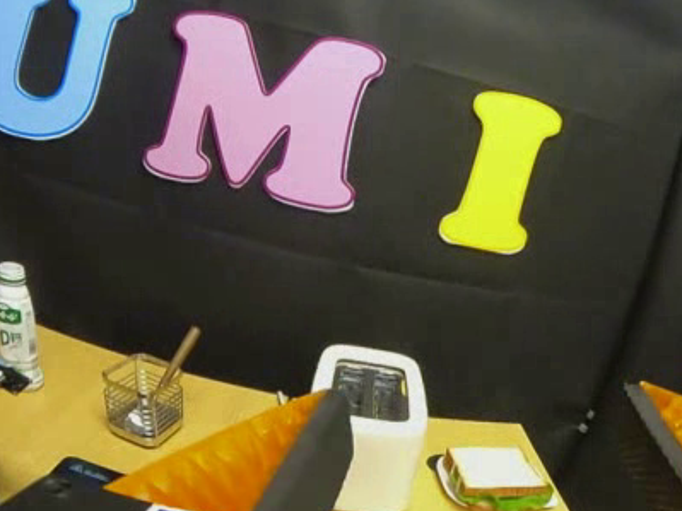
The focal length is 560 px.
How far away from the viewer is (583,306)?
102.2 cm

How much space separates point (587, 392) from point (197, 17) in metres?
1.146

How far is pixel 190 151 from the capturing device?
0.929m

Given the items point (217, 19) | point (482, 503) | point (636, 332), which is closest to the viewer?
point (482, 503)

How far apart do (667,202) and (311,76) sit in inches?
29.99

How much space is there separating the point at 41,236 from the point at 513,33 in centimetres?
99.8

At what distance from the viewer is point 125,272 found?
976 mm

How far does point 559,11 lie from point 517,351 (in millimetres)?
765

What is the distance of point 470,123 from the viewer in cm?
92.8

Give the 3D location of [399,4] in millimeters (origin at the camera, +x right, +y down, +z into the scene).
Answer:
(87, -501, 879)

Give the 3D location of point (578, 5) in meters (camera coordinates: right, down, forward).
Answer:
(0.444, -0.540, 0.880)

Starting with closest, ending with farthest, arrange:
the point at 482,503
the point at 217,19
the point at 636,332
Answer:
the point at 482,503 < the point at 217,19 < the point at 636,332

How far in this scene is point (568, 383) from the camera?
3.516ft

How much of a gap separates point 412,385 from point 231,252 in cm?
46.8

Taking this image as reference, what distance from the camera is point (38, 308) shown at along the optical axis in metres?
0.985

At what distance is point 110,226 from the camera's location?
37.58 inches

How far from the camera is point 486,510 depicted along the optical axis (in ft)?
1.983

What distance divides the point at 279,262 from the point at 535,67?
61.7cm

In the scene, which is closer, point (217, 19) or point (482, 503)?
point (482, 503)

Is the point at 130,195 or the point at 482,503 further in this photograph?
the point at 130,195

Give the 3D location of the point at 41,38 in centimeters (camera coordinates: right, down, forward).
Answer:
(-59.2, -40.2, 84.9)

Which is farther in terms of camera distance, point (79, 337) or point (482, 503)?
point (79, 337)

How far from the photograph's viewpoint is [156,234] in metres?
0.962
